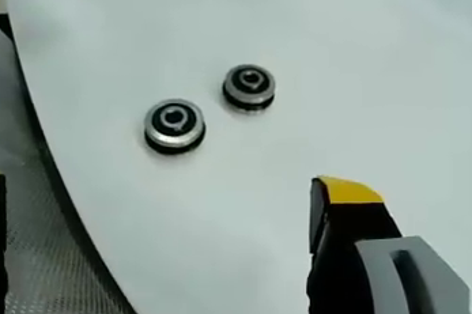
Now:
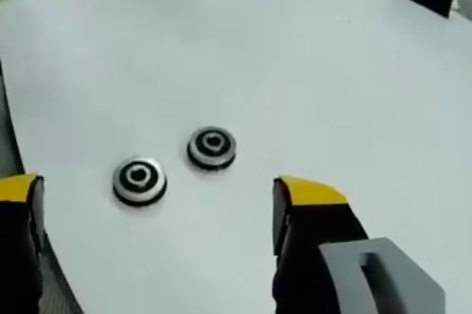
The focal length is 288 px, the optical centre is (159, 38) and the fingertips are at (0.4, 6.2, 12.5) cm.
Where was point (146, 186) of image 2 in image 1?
[182, 130]
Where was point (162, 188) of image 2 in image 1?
[200, 132]
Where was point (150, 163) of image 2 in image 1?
[186, 104]
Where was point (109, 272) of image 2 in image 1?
[144, 233]
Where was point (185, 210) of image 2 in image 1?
[224, 156]
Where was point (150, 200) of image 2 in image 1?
[187, 146]
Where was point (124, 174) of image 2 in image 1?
[158, 117]
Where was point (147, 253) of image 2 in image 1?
[188, 207]
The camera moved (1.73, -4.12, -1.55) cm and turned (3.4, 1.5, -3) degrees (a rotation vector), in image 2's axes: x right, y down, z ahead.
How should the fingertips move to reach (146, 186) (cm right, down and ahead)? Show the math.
Same point in image 1: (182, 130)
Lens distortion: too large to triangulate
Depth ≈ 20.5 cm
Right of the camera ≈ -1.0 cm
Down from the camera ≈ 11.7 cm
From the fingertips = (right, down, depth) - fingertips = (-1.0, 11.7, 20.5) - (0.4, 6.2, 12.5) = (-1.4, 5.5, 8.0) cm
Between the fingers? no
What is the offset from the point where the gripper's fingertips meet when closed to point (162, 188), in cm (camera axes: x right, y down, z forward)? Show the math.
Same point in image 1: (200, 132)
Lens distortion: too large to triangulate
Depth ≈ 20.8 cm
Right of the camera ≈ 0.3 cm
Down from the camera ≈ 12.0 cm
From the fingertips = (right, down, depth) - fingertips = (0.3, 12.0, 20.8) - (0.4, 6.2, 12.5) = (-0.1, 5.8, 8.3) cm
Between the fingers? no
